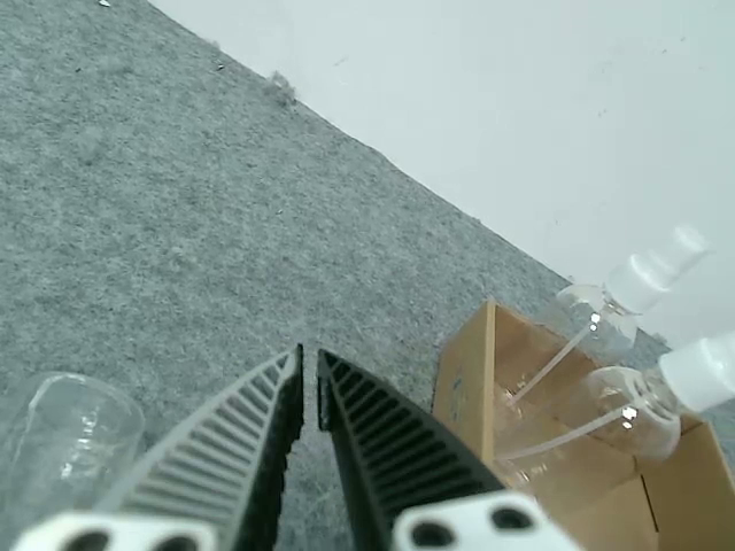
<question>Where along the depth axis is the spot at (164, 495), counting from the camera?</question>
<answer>Somewhere near 0.083 meters.</answer>
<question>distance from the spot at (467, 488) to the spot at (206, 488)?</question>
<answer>0.041 meters or so.</answer>
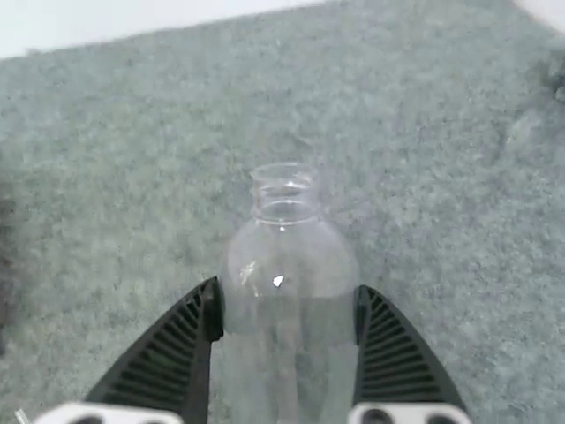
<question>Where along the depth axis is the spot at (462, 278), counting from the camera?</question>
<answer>Somewhere near 0.213 meters.</answer>
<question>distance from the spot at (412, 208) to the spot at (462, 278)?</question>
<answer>0.049 meters or so.</answer>
